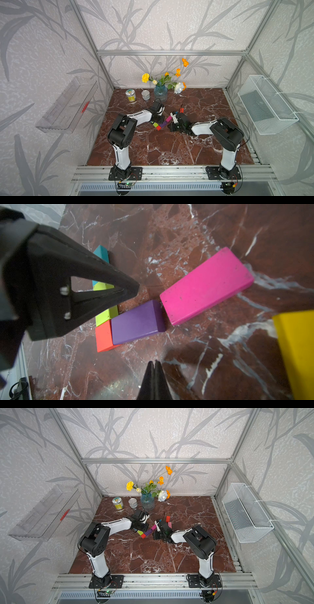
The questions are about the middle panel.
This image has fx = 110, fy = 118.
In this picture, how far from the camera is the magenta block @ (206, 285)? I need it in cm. Roughly 8.0cm.
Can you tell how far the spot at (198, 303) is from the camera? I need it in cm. About 8.2cm.
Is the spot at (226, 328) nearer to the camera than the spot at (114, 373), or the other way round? The spot at (226, 328), by the look of it.
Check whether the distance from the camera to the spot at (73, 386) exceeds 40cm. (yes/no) no
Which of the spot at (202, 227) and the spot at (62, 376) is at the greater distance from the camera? Farther: the spot at (62, 376)
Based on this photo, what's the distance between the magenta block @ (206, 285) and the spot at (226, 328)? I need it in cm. They're about 3.3cm apart.
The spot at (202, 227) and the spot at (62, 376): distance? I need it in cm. approx 30.5cm
